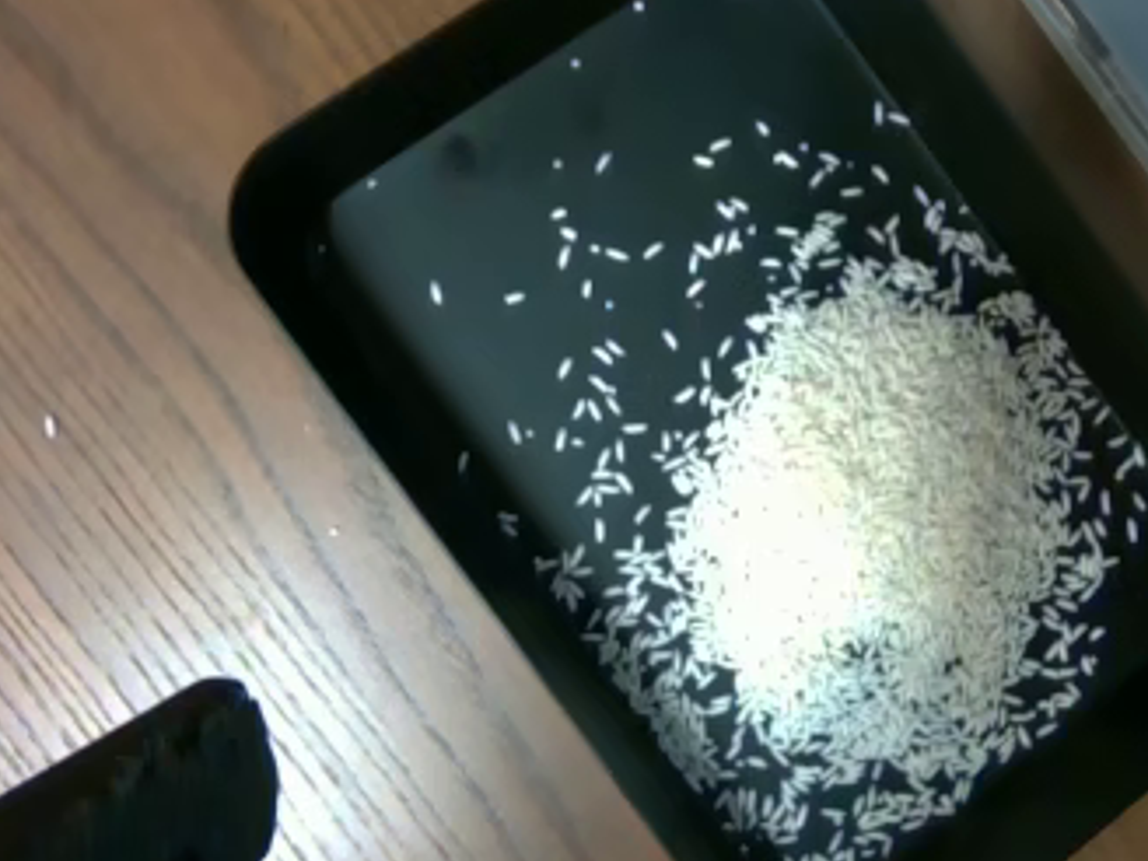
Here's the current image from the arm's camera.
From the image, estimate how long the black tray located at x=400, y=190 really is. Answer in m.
0.287
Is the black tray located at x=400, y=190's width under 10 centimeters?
Nope
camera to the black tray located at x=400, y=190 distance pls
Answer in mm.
321
